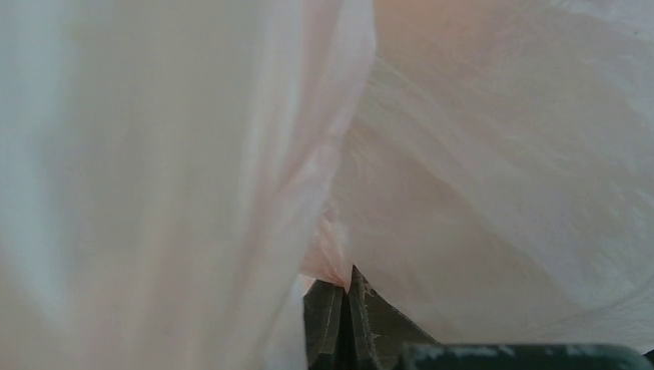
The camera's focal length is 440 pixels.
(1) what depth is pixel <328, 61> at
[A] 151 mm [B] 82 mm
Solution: [A] 151 mm
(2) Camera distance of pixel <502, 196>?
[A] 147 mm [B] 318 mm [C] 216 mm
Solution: [A] 147 mm
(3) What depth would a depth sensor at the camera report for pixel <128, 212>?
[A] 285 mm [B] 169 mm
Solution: [B] 169 mm
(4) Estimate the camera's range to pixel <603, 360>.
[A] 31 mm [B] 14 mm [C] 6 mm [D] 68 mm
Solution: [A] 31 mm
